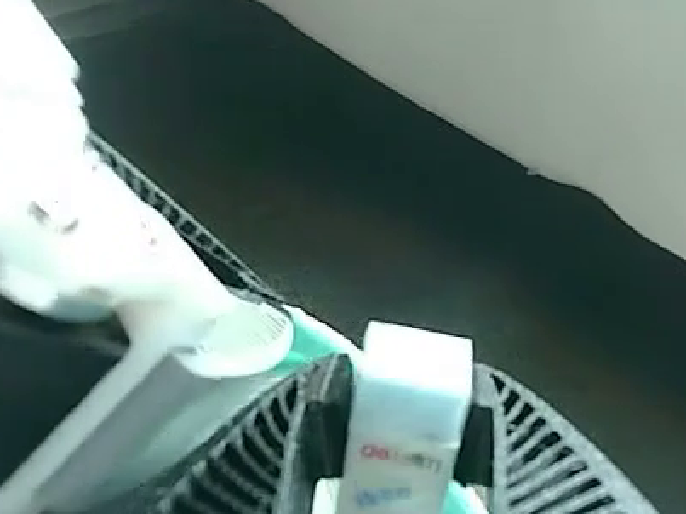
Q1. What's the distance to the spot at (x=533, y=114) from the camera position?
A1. 550 mm

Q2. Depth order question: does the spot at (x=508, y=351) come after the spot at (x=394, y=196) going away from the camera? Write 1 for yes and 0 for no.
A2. 0

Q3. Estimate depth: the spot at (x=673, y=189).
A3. 471 mm

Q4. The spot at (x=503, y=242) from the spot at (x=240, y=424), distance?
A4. 352 mm

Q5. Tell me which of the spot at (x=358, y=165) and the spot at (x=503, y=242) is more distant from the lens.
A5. the spot at (x=358, y=165)

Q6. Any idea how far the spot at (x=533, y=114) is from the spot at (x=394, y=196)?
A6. 137 mm

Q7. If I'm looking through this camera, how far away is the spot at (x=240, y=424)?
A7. 114 mm

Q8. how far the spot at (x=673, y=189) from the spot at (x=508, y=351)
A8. 169 mm

